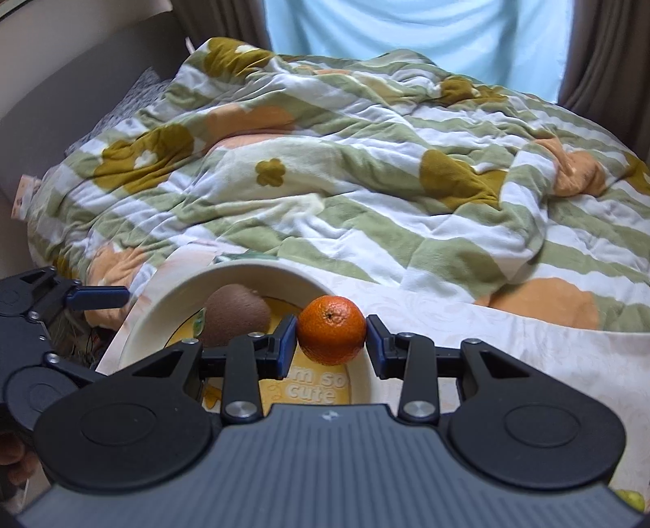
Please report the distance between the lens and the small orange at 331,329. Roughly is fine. The depth is 125 mm.
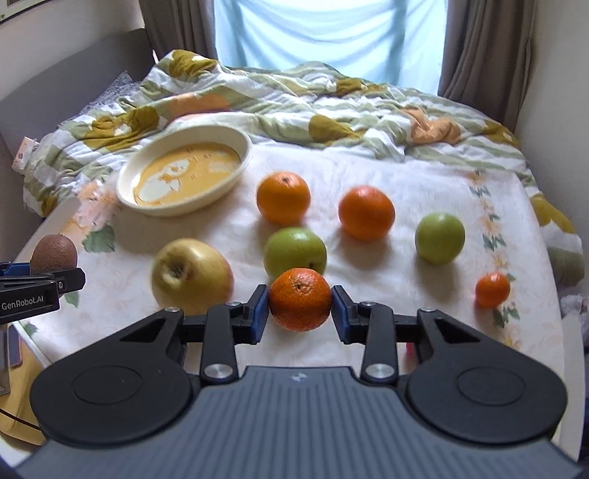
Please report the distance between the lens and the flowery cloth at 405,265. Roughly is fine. The depth is 254 mm.
